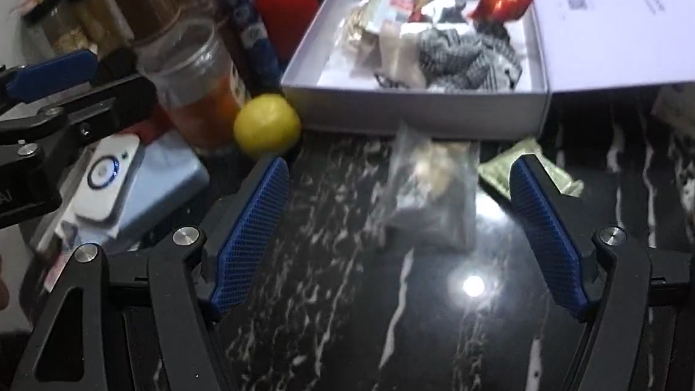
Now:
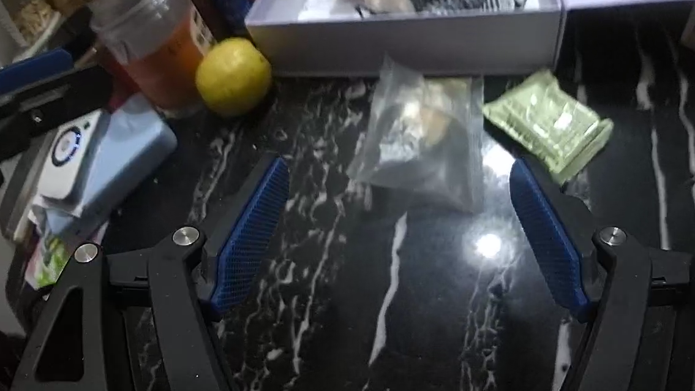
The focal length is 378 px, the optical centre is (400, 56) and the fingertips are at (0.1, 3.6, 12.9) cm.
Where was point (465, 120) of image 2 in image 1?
[464, 177]
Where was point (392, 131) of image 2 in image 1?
[406, 185]
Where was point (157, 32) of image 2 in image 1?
[201, 84]
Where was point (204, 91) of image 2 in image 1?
[240, 138]
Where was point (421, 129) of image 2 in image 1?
[429, 184]
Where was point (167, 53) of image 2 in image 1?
[208, 103]
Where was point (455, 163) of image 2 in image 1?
[454, 211]
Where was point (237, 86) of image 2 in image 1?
[271, 137]
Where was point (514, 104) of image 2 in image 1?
[504, 165]
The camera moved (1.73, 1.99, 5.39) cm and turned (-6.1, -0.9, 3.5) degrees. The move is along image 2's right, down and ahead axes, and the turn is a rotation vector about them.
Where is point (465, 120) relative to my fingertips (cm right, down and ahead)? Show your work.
In image 1: (464, 177)
Lens distortion: too large to triangulate
Estimated depth ≈ 22.1 cm
Right of the camera = (x - centre x) × depth / focal length = (465 - 400) × 22.1 / 378 = 3.8 cm
Down from the camera = (y - centre y) × depth / focal length = (120 - 56) × 22.1 / 378 = 3.7 cm
Offset = (right, down, depth) - fingertips = (3.8, 3.7, 22.1) - (0.1, 3.6, 12.9) = (3.7, 0.1, 9.2) cm
Between the fingers? no
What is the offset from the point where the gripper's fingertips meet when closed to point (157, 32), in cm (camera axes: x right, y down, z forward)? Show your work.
In image 1: (201, 84)
Lens distortion: too large to triangulate
Estimated depth ≈ 23.4 cm
Right of the camera ≈ -17.7 cm
Down from the camera ≈ -1.8 cm
Offset = (right, down, depth) - fingertips = (-17.7, -1.8, 23.4) - (0.1, 3.6, 12.9) = (-17.8, -5.4, 10.5) cm
Between the fingers? no
